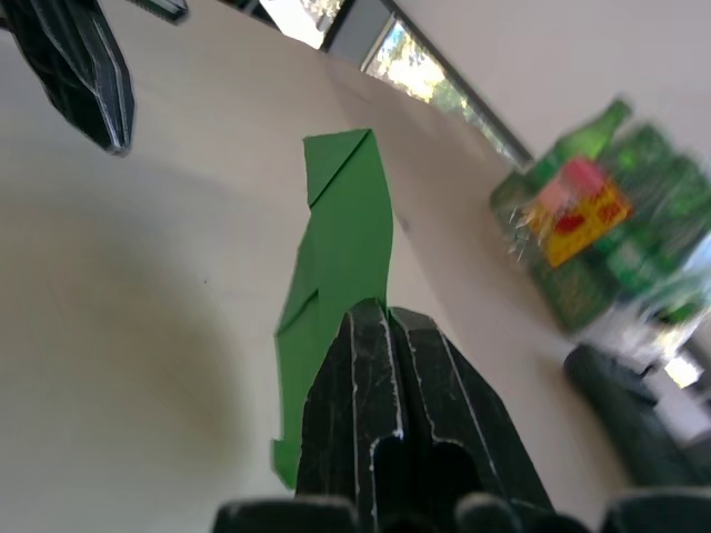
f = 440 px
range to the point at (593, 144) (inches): 17
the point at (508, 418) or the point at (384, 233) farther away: point at (384, 233)
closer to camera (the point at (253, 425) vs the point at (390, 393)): point at (390, 393)
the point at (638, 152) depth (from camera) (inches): 16
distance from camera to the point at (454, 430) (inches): 2
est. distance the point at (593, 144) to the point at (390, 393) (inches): 18
